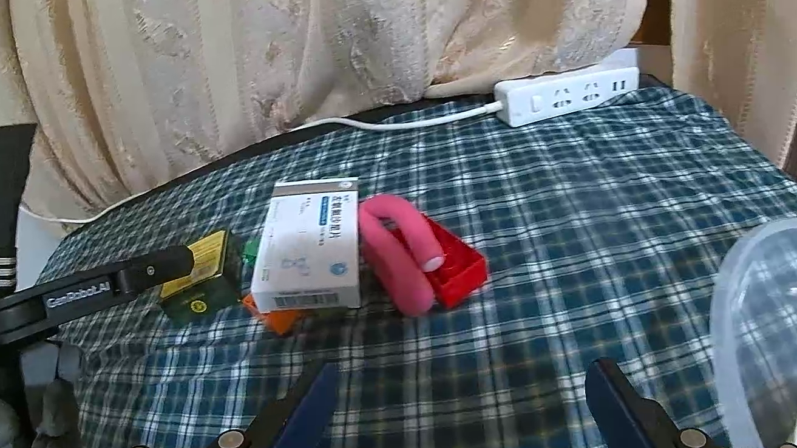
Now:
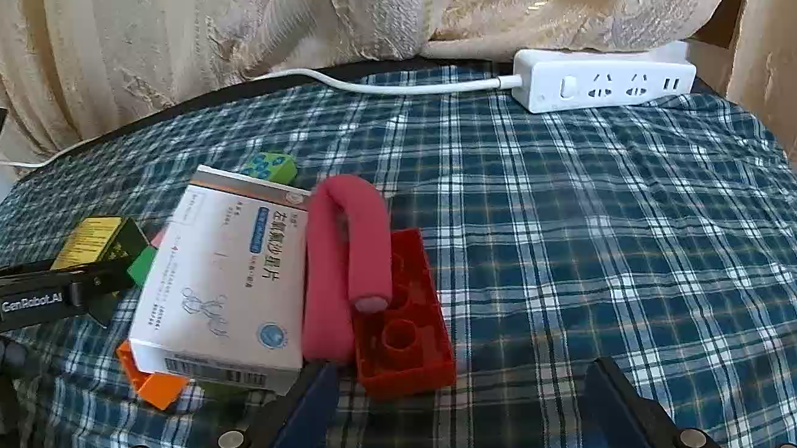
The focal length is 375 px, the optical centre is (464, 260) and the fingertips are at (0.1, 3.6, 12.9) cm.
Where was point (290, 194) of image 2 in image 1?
[342, 183]
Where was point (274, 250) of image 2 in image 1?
[335, 220]
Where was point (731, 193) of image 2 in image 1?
[667, 155]
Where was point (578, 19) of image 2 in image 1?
[534, 52]
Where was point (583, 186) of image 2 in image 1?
[552, 167]
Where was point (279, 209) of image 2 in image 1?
[336, 194]
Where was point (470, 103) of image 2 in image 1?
[468, 127]
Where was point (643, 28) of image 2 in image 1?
[583, 48]
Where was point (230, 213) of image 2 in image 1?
[303, 206]
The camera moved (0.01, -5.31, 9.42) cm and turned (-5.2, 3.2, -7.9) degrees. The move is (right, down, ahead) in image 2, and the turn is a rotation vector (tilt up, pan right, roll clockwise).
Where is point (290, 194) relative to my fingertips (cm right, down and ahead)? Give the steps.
In image 1: (342, 183)
Lens distortion: too large to triangulate
Depth: about 15.7 cm
Right of the camera: about -8.0 cm
Down from the camera: about -3.0 cm
Offset = (right, down, depth) - fingertips = (-8.0, -3.0, 15.7) - (0.1, 3.6, 12.9) = (-8.1, -6.6, 2.8) cm
Would closing now pinch that exact spot? no
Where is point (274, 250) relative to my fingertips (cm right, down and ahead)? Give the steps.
In image 1: (335, 220)
Lens distortion: significant, but it mostly cancels in the depth
Corrected for the turn = (335, 220) rotated by (5.2, -3.2, 7.9) degrees = (318, 164)
Parallax in y = 164 - 250 = -86 px
Pixels from centre = 164 - 260 = -96 px
Depth = (focal length * move down - pixels from centre * move ahead) / parallax = (375 * (-5.31) - (-96) * 9.42) / (-86) = (-1991.25 - (-904.32)) / (-86) = -1086.93 / (-86) = 12.6 cm
Right of the camera: about -7.0 cm
Down from the camera: about -0.4 cm
Offset = (right, down, depth) - fingertips = (-7.0, -0.4, 12.6) - (0.1, 3.6, 12.9) = (-7.1, -4.0, -0.3) cm
Would closing now pinch that exact spot? no
